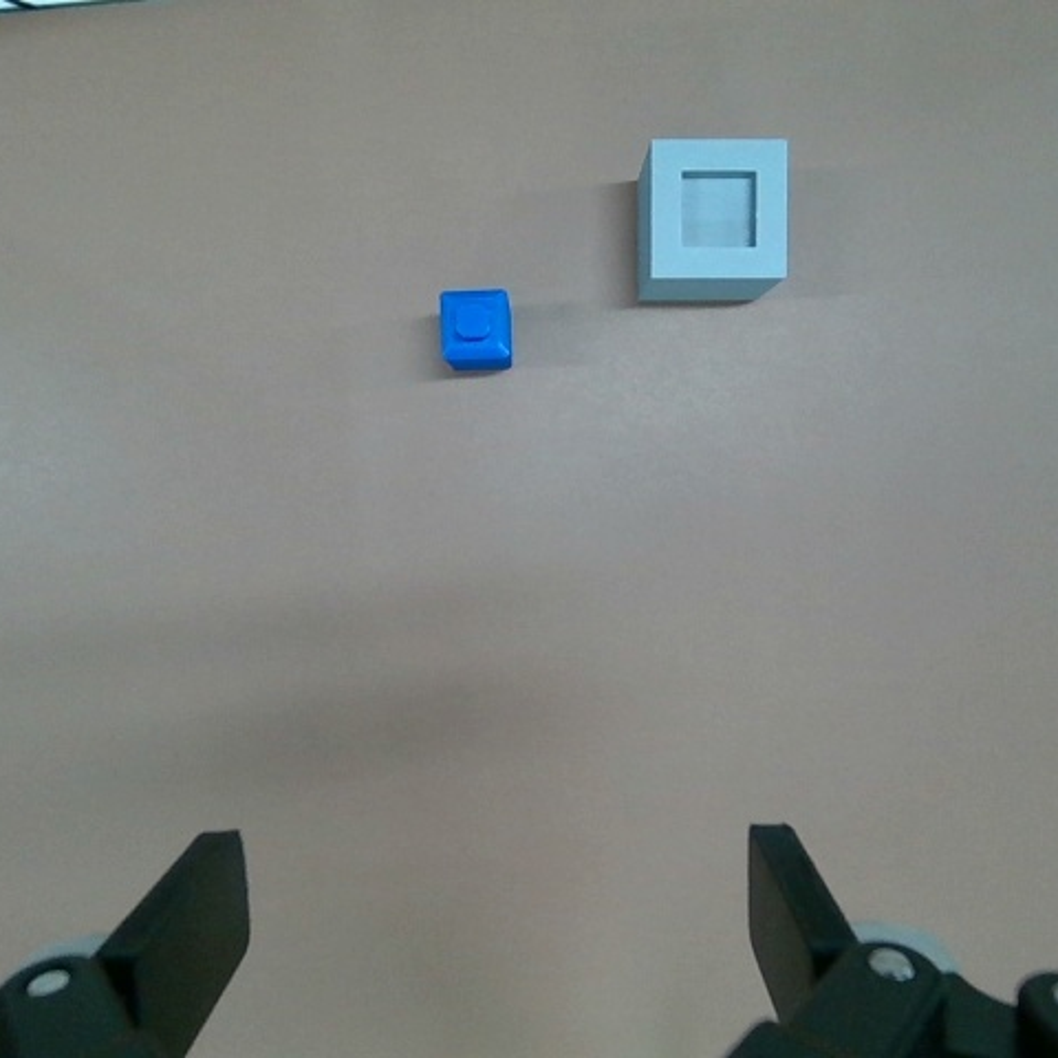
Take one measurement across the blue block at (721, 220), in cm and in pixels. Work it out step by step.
Physical size ≈ 9.6 cm
Endpoints: (640, 220), (785, 220)
Apparent size = 785 - 640 = 145 px
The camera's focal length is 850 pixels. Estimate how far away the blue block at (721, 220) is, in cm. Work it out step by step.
Distance = focal length * physical size / apparent size = 850 * 9.6 / 145 = 56.3 cm
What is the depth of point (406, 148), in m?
0.625
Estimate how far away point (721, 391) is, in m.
0.643
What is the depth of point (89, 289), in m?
0.626
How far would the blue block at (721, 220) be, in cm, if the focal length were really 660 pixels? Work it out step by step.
Distance = focal length * physical size / apparent size = 660 * 9.6 / 145 = 43.7 cm
